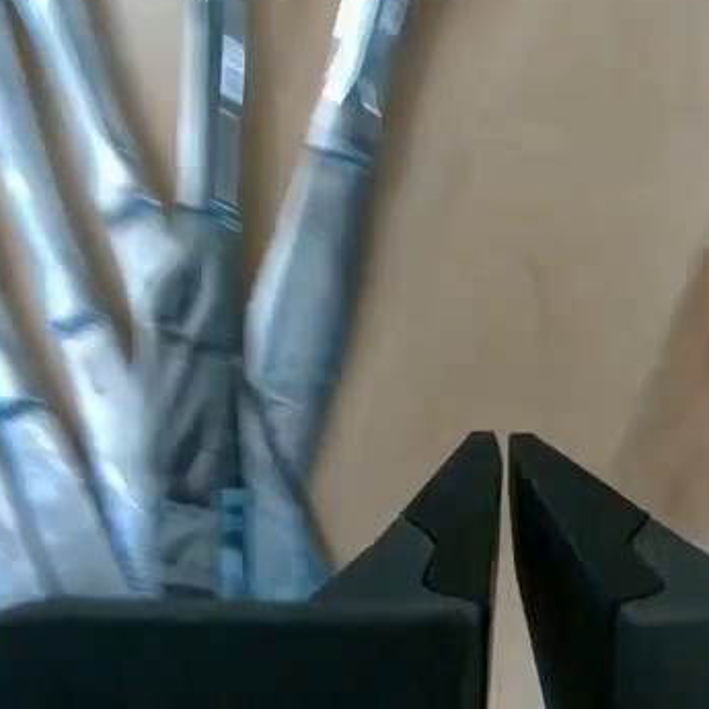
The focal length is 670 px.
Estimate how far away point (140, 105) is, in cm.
13.6
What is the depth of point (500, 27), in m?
0.12
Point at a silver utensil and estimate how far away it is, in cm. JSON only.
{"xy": [301, 307], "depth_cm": 13.0}
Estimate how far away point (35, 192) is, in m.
0.14
